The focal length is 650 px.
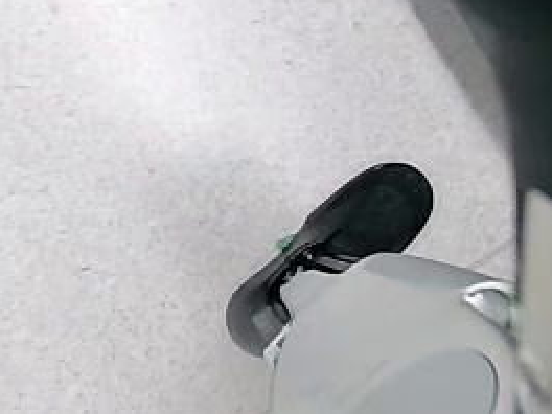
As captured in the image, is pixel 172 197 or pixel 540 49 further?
pixel 172 197

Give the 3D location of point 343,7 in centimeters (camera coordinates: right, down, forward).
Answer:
(5.7, -16.7, 53.6)

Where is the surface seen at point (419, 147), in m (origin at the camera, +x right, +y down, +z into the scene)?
(0.119, -0.049, 0.531)

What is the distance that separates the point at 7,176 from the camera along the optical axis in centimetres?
49.6

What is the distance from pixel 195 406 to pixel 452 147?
28.8 centimetres

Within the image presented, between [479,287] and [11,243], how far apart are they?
0.377 metres

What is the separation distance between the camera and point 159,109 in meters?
0.513

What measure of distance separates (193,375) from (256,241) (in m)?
0.110

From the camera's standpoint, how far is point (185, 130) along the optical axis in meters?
0.513

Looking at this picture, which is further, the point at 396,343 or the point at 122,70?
the point at 122,70

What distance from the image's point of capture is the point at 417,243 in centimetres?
52.1

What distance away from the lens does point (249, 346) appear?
48.1 cm

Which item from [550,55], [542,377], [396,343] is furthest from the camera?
[396,343]

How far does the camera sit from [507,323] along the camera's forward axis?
0.647 feet

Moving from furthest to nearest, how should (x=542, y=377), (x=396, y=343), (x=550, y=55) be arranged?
(x=396, y=343), (x=542, y=377), (x=550, y=55)

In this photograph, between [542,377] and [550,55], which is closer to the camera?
[550,55]

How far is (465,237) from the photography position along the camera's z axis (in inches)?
20.75

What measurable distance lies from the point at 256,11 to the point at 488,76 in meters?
0.202

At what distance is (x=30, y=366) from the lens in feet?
1.588

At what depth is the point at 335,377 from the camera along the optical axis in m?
0.226

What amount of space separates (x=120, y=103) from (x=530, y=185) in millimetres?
471

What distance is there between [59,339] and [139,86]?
0.199m

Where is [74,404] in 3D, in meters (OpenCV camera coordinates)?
(-0.145, 0.142, 0.485)
